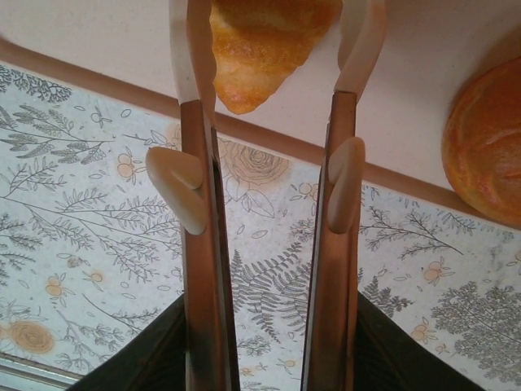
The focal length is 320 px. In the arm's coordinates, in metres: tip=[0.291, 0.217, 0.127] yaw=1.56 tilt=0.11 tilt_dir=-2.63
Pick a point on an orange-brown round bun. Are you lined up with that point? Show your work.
Orange-brown round bun: pixel (482, 138)
Going straight down, the gripper lands at: (275, 181)
Gap right in the picture ≈ 0.100 m
Gap up in the picture ≈ 0.035 m
Picture right, in the arm's axes = (cos(yaw), sin(yaw)) = (cos(1.56), sin(1.56)) = (0.011, 1.000)
Picture up, in the arm's axes = (-sin(yaw), cos(yaw)) = (-1.000, 0.011)
Move = gap right * picture right + gap up * picture up = 0.100 * (0.011, 1.000) + 0.035 * (-1.000, 0.011) = (-0.034, 0.100) m
New position = tip + move = (0.291, 0.217) + (-0.034, 0.100) = (0.257, 0.317) m
Distance to move = sqrt((-0.034)^2 + 0.100^2) = 0.106 m
Lined up (within 0.02 m)? 0.106 >= 0.02, so no
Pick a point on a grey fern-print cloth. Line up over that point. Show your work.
Grey fern-print cloth: pixel (91, 242)
Going straight down, the gripper lands at: (275, 181)
Gap right in the picture ≈ -0.135 m
Gap up in the picture ≈ -0.048 m
Picture right, in the arm's axes = (cos(yaw), sin(yaw)) = (cos(1.56), sin(1.56)) = (0.011, 1.000)
Picture up, in the arm's axes = (-sin(yaw), cos(yaw)) = (-1.000, 0.011)
Move = gap right * picture right + gap up * picture up = -0.135 * (0.011, 1.000) + (-0.048) * (-1.000, 0.011) = (0.047, -0.136) m
New position = tip + move = (0.291, 0.217) + (0.047, -0.136) = (0.338, 0.081) m
Distance to move = sqrt(0.047^2 + (-0.136)^2) = 0.144 m
Lined up before moving (within 0.02 m)? 0.144 >= 0.02, so no
